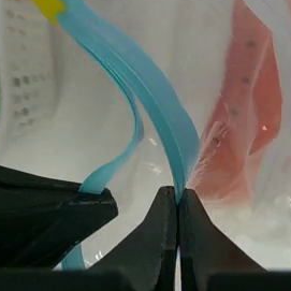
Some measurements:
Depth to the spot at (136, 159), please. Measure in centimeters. It's about 34.1 cm away.
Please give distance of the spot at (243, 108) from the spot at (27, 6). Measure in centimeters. Roughly 17.3 cm.
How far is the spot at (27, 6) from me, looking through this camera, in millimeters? That's 311 mm.
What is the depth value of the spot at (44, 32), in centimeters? Around 33.7 cm.
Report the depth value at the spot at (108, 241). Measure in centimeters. The depth is 36.4 cm.
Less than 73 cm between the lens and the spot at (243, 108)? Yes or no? Yes.
